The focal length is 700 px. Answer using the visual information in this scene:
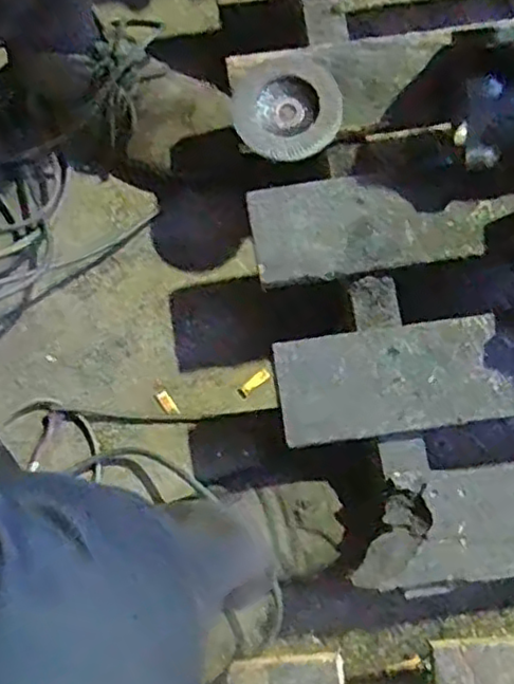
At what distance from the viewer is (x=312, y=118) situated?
62.9 cm

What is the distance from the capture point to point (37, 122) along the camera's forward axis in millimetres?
747

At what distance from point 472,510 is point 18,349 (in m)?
0.486

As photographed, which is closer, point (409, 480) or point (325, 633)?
point (409, 480)

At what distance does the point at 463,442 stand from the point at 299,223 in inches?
10.30

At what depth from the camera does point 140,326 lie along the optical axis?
73.7cm

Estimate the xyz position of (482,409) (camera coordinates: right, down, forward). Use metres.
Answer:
(0.189, 0.057, 0.571)

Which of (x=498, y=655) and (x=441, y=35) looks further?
(x=441, y=35)

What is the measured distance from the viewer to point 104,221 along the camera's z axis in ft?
2.508

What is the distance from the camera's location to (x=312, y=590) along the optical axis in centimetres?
67.0

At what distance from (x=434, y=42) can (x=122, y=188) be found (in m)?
0.351

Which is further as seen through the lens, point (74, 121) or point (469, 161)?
point (74, 121)

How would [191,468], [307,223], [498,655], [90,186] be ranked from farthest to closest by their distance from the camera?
[90,186], [191,468], [307,223], [498,655]

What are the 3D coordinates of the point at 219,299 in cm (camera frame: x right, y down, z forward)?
(-3.8, -4.4, 73.7)

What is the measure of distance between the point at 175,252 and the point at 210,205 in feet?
0.204

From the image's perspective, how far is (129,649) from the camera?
23.1cm

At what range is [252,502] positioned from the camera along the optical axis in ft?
2.109

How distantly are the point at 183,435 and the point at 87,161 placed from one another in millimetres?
311

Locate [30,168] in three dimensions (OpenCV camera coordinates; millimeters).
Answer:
(-242, -186, 777)

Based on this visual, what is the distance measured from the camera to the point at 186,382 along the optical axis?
0.726 meters

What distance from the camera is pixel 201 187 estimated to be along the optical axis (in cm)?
75.1

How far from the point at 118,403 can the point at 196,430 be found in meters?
0.084

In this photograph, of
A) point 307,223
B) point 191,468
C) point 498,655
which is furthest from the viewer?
point 191,468
